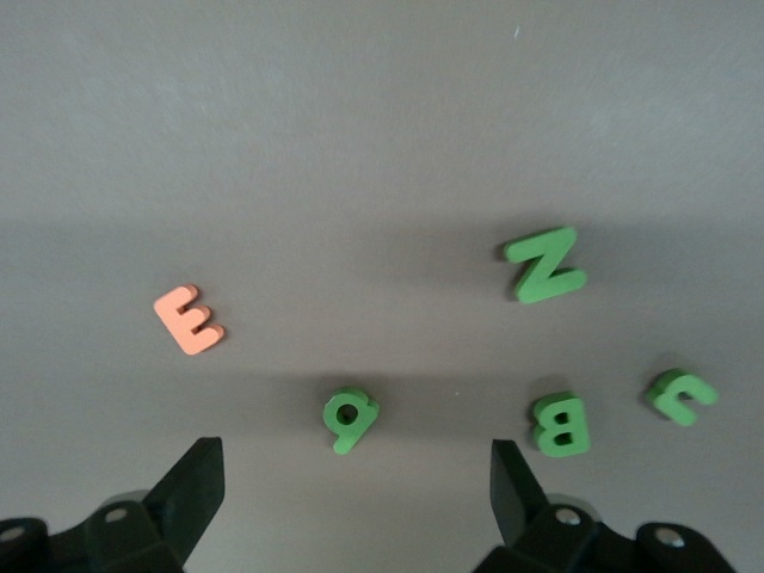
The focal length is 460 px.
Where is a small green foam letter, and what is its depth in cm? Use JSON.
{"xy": [675, 382], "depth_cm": 22.4}
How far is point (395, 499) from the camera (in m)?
0.252
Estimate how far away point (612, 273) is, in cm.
22.1
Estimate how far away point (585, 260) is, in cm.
21.9
